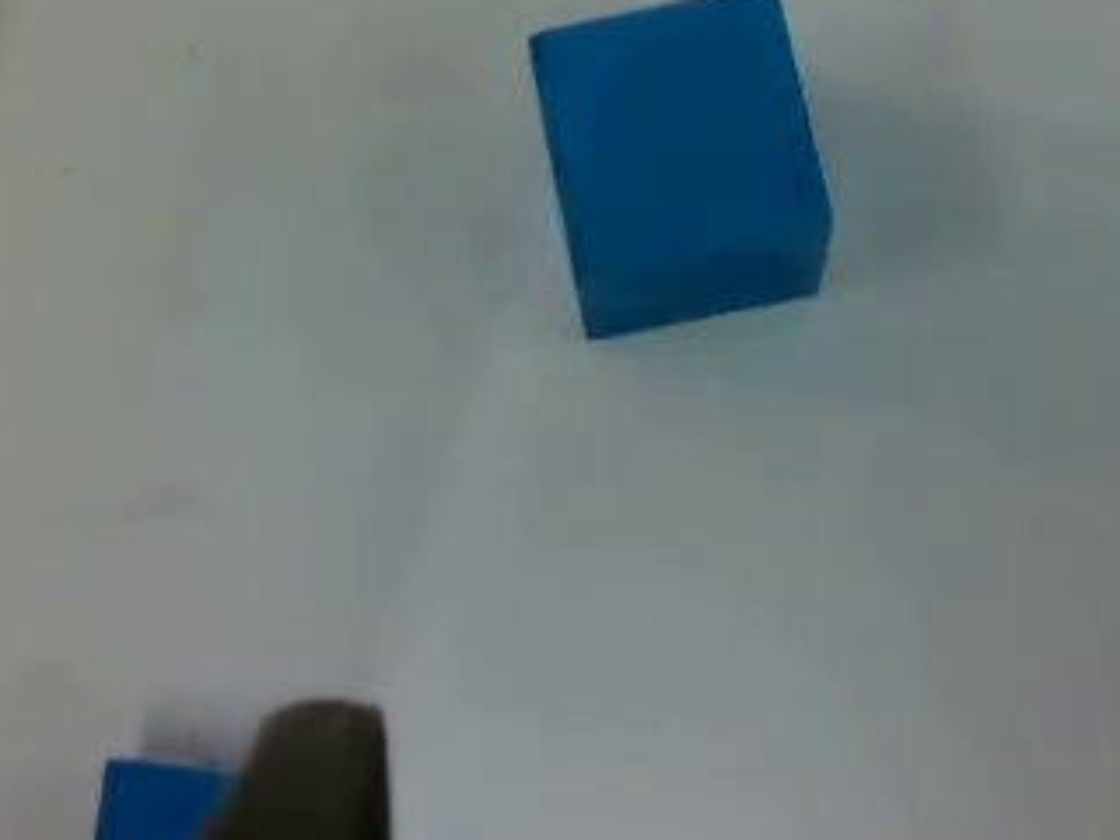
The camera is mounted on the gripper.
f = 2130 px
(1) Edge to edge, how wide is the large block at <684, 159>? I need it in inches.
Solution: Approximately 2.0 inches.
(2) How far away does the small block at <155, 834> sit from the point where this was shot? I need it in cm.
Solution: Roughly 39.1 centimeters.
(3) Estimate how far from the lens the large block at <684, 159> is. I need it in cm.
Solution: 39.9 centimeters, roughly.
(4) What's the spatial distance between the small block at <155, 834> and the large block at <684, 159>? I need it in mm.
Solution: About 158 millimeters.
